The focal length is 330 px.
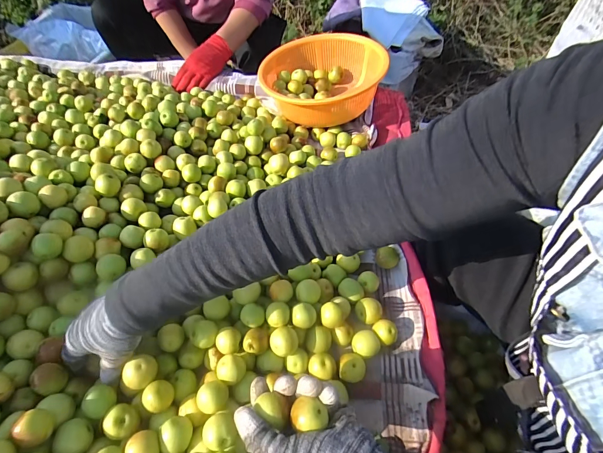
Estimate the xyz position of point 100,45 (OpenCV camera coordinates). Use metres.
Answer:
(-0.752, -0.678, 1.241)

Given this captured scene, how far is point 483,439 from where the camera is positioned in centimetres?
48.0

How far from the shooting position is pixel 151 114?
2.038ft

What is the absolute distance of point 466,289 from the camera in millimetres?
474

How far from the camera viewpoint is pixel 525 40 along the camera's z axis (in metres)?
1.75

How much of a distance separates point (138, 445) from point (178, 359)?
93mm

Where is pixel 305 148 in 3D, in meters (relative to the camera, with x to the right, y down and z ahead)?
(0.009, -0.154, 0.658)

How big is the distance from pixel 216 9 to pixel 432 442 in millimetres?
1134

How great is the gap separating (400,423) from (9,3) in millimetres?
2814

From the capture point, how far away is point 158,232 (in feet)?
1.58

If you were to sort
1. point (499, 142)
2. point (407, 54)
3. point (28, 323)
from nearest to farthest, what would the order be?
point (499, 142), point (28, 323), point (407, 54)

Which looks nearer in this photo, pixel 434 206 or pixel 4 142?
pixel 434 206

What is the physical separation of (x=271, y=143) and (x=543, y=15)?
193.0cm

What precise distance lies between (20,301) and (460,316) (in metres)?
0.68

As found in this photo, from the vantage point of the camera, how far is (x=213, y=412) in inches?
13.58

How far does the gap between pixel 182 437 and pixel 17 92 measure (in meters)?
0.79

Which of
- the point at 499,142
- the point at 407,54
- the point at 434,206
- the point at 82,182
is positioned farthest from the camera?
the point at 407,54

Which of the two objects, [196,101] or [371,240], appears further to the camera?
[196,101]

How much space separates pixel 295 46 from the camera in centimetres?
75.6

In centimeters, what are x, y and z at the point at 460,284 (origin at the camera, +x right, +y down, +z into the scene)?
(22.8, 8.4, 47.5)

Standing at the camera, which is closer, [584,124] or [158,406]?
[584,124]

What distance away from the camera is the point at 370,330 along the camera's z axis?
0.42 meters

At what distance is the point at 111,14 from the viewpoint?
3.325ft
